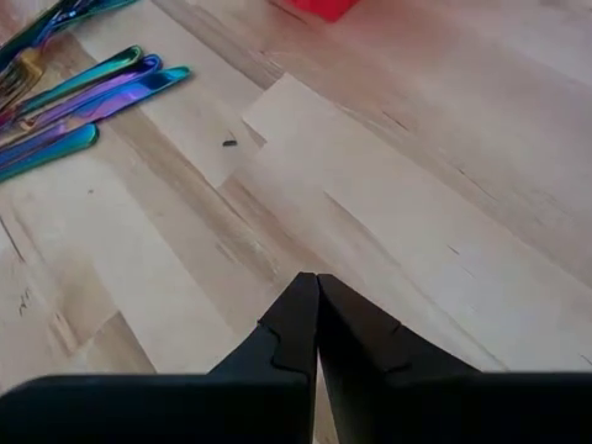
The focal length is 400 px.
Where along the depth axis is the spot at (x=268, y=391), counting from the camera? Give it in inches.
1.3
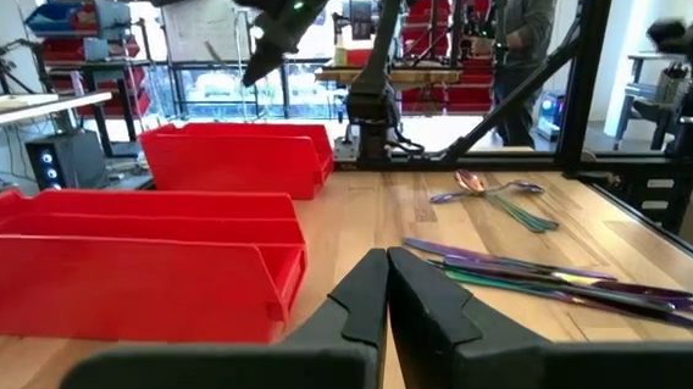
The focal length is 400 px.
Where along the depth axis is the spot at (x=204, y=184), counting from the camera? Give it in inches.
26.4
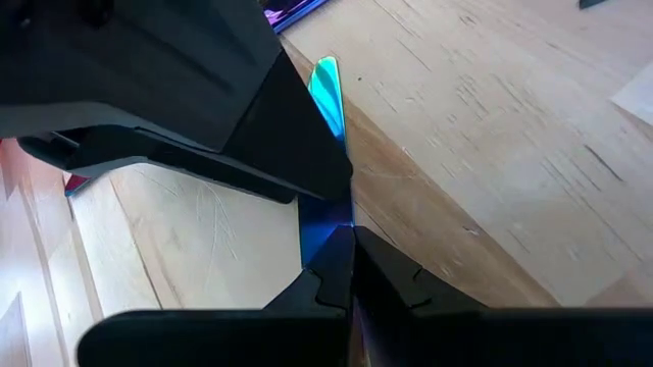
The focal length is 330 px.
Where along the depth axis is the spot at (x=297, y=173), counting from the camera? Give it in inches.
3.4
